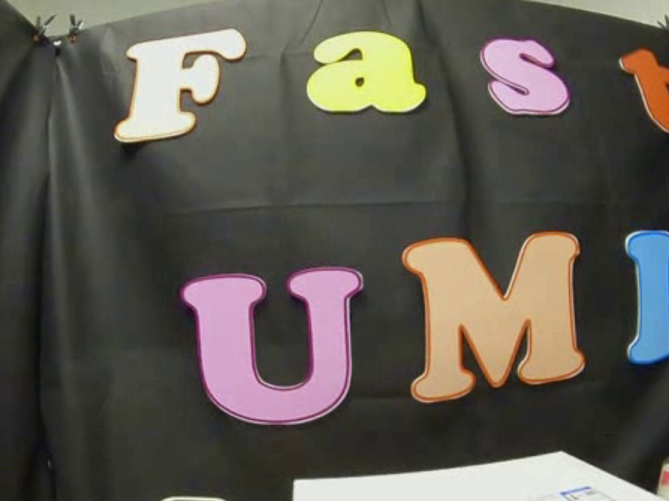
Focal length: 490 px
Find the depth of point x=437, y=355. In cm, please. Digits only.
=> 74.3
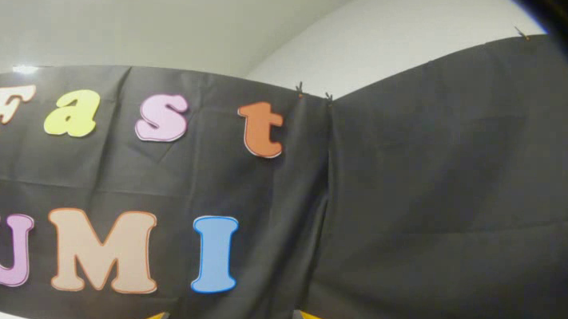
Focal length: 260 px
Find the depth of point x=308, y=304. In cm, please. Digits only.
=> 90.0
